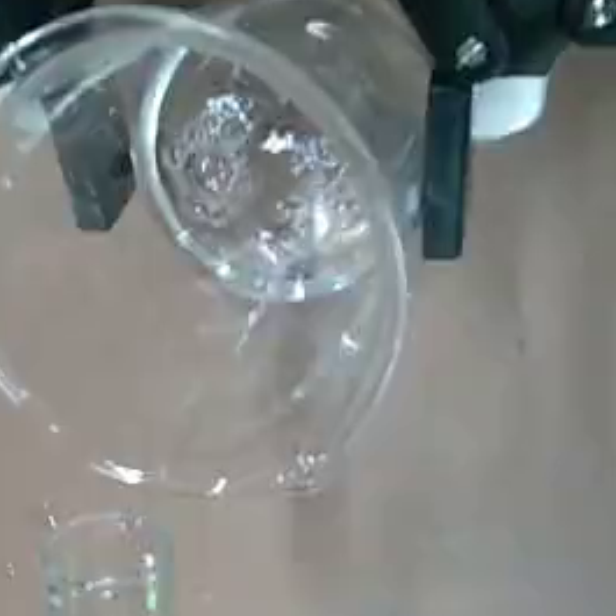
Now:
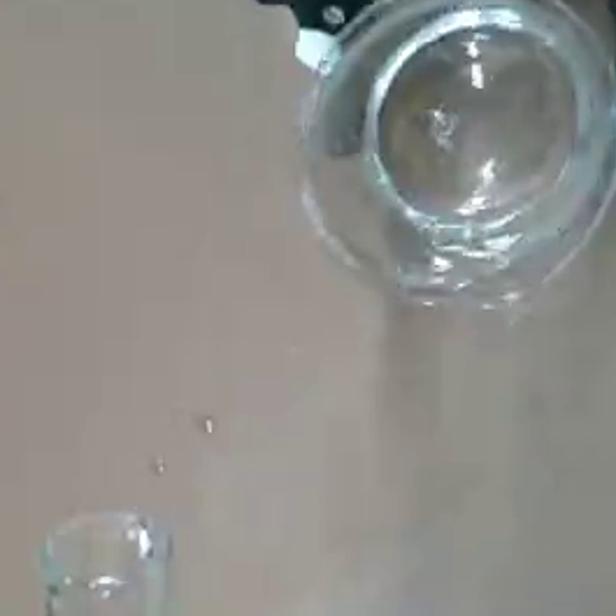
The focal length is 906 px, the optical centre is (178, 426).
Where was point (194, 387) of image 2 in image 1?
[23, 485]
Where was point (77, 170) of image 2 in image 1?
out of view
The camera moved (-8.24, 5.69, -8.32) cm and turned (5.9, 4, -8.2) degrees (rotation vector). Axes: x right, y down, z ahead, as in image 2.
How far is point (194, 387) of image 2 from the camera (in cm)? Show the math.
Match in image 1: (23, 485)
Lens distortion: small
Corrected for the turn = (23, 485) rotated by (-5.9, -4, 8.2) degrees = (-59, 553)
Shift in x = -59 − 194 = -253 px
Pixels from centre = -59 − 178 = -237 px
Depth = (focal length × move right − pixels from centre × move ahead) ÷ shift = (906 × (-8.24) − (-237) × (-8.32)) ÷ (-253) = (-7465.44 − 1971.84) ÷ (-253) = -9437.28 ÷ (-253) = 37.3 cm
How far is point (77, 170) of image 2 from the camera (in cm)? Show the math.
Match in image 1: out of view, so can't triangulate
Estimated depth ≈ 35.4 cm
